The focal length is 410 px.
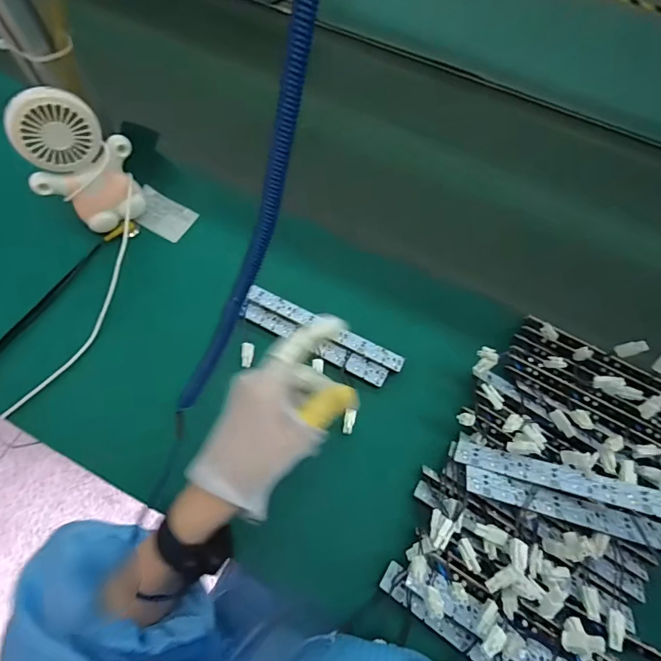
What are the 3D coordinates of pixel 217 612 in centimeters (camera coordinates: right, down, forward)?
(-12.0, 30.0, 43.8)

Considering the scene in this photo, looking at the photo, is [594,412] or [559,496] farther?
[594,412]

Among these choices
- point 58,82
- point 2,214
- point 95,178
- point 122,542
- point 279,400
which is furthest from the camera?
point 2,214

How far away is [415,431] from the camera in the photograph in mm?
428

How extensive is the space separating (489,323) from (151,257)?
1.311ft

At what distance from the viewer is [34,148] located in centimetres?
41.0

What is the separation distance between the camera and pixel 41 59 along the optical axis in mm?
386

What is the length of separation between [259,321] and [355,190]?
0.212 metres

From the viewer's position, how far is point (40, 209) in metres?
0.782

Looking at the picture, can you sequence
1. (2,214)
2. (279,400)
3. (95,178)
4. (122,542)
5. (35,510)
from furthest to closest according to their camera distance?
1. (35,510)
2. (2,214)
3. (95,178)
4. (122,542)
5. (279,400)

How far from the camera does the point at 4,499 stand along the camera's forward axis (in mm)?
1086

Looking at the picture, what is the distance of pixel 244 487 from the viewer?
289 mm

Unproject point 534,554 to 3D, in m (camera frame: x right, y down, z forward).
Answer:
(0.168, 0.184, 0.338)

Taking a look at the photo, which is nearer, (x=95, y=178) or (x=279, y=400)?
(x=279, y=400)

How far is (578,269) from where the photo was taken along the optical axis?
2.256ft

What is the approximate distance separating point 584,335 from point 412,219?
40.6cm

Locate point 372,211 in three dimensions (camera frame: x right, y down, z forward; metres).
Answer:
(0.053, -0.152, 0.525)

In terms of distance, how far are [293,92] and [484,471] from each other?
0.336 m

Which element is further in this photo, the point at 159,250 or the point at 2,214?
the point at 2,214

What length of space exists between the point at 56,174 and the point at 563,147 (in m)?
0.725

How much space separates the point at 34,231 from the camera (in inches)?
30.68

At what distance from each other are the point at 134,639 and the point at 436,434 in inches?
11.85

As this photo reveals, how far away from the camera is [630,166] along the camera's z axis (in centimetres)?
62.9
